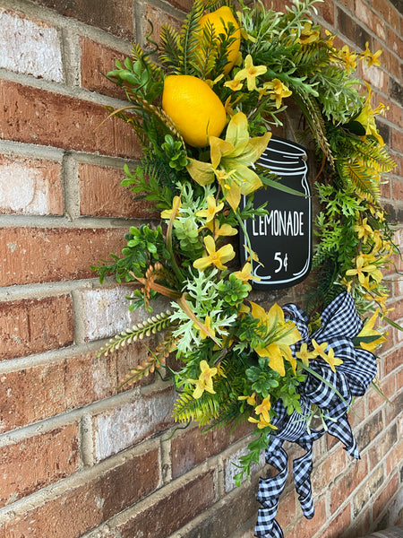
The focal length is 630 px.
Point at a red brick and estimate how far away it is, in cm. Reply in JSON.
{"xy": [171, 509], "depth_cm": 76.3}
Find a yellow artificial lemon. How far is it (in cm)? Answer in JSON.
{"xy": [193, 108], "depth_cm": 67.5}
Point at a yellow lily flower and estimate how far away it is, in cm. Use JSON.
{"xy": [232, 161], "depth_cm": 68.7}
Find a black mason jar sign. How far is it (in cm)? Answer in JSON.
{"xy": [281, 221], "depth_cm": 85.0}
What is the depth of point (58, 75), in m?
0.650
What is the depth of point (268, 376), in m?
0.726
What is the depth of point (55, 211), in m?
0.650
